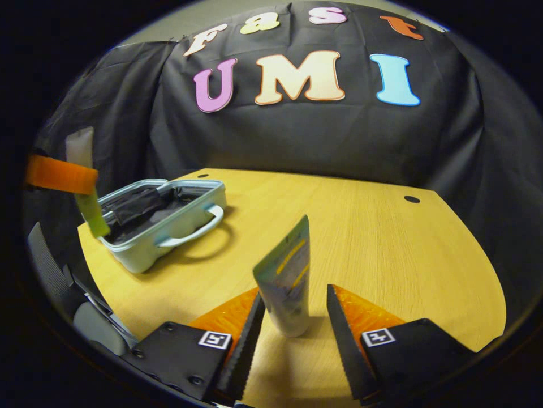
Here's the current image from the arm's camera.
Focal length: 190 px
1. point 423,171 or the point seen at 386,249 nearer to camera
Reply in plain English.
Should be the point seen at 386,249.
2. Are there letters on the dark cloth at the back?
Yes, there are colorful letters on it.
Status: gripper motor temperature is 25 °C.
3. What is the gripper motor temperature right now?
The gripper motor is at 25 °C.
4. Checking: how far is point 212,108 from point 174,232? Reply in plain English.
About 74.0 cm apart.
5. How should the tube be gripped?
Gently, by its sides.
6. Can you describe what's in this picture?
A gripper with orange fingers reaches toward a tube standing on a wooden table, with an open pale blue case to the left and colorful letters on a black cloth behind.
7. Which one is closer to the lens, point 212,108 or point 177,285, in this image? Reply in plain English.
Point 177,285, I think.
